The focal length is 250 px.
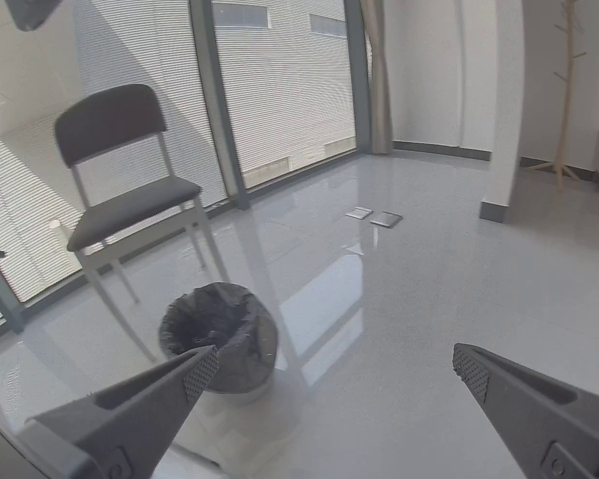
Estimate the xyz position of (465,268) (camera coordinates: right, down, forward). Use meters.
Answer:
(0.613, 0.114, 0.804)

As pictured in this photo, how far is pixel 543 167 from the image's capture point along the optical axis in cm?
136.0

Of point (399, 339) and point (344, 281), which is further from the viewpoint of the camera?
point (344, 281)

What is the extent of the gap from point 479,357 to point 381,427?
21.18 inches

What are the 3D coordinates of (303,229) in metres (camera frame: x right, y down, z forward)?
(0.017, -0.049, 1.234)

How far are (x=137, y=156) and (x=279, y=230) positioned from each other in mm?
906

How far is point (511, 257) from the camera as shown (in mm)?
785

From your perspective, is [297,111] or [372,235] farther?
[297,111]

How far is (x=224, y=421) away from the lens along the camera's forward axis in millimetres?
517

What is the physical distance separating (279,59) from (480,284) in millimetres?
1930

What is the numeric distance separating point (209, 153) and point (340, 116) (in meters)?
1.368

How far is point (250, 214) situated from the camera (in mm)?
1482

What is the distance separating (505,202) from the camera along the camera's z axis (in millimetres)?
930

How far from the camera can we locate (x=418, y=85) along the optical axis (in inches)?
74.62

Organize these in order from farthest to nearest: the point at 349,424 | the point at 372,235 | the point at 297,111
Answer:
the point at 297,111 → the point at 372,235 → the point at 349,424

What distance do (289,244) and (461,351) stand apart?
1.062 metres

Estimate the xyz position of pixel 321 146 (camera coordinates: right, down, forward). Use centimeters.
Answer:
(18.8, -84.6, 216.8)

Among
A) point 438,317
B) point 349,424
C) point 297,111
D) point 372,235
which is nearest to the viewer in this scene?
point 349,424

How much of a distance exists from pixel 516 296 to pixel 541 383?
2.910 feet

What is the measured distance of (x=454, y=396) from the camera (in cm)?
45.8

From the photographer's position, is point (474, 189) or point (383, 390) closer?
point (383, 390)

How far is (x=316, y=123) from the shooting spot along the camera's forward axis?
2064mm

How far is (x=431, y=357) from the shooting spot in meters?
0.559
